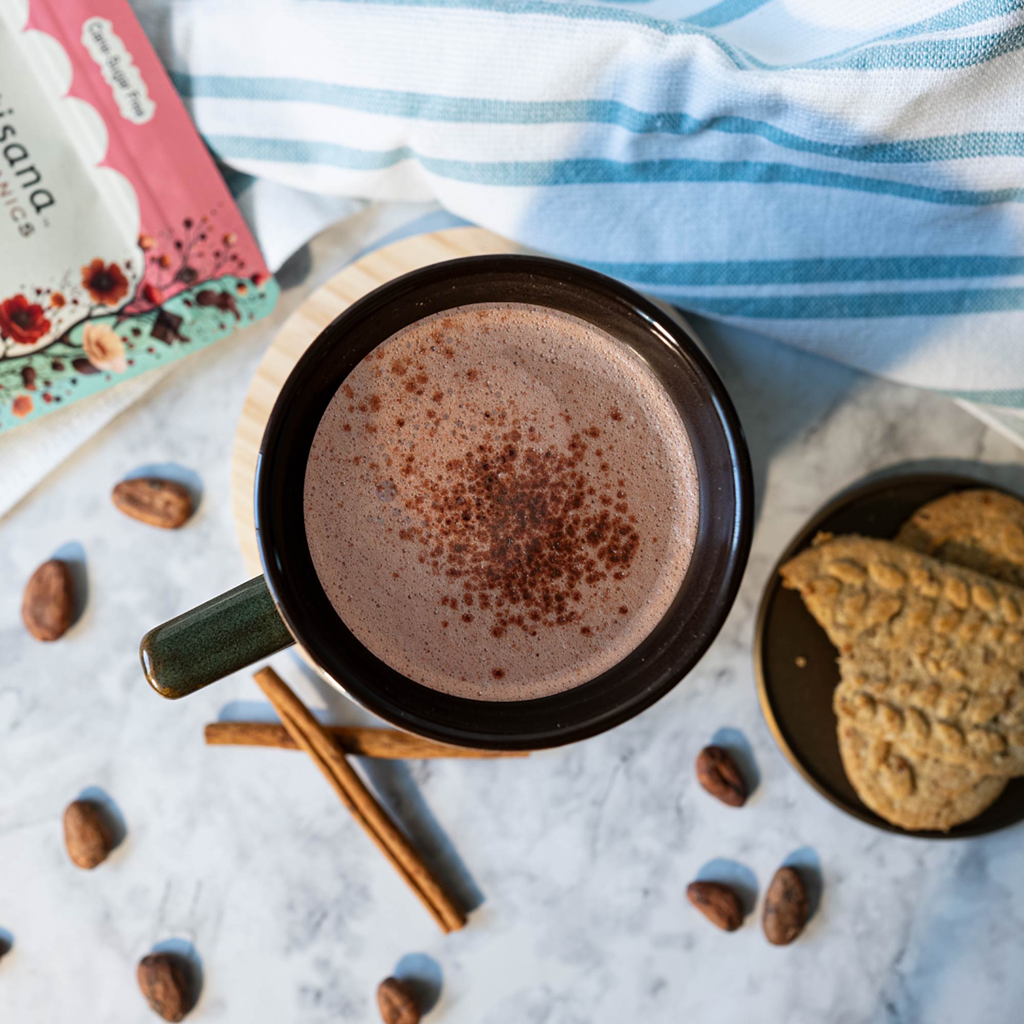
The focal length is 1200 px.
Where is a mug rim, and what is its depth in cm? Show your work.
Position in the image: (725, 573)
Edges: (467, 745), (549, 258)
Apparent size = √((549 − 467)² + (745 − 258)²) = 494 px
True size ≈ 10.1 cm
Depth = focal length × true size ÷ apparent size = 1200 × 10.1 ÷ 494 = 24.5 cm
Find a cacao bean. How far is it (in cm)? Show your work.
Position in the image: (153, 500)
Edges: (112, 491), (191, 511)
Apparent size = √((191 − 112)² + (511 − 491)²) = 81 px
True size ≈ 2.1 cm
Depth = focal length × true size ÷ apparent size = 1200 × 2.1 ÷ 81 = 31.1 cm
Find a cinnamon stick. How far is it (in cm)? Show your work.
Position in the image: (347, 740)
Edges: (206, 728), (525, 755)
Apparent size = √((525 − 206)² + (755 − 728)²) = 320 px
True size ≈ 8.4 cm
Depth = focal length × true size ÷ apparent size = 1200 × 8.4 ÷ 320 = 31.5 cm
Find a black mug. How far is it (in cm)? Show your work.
Position in the image: (308, 603)
Edges: (144, 664), (734, 410)
Apparent size = √((734 − 144)² + (664 − 410)²) = 642 px
True size ≈ 13.3 cm
Depth = focal length × true size ÷ apparent size = 1200 × 13.3 ÷ 642 = 24.9 cm
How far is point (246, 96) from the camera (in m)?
0.289
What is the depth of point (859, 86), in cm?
27.2
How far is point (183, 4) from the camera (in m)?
0.288
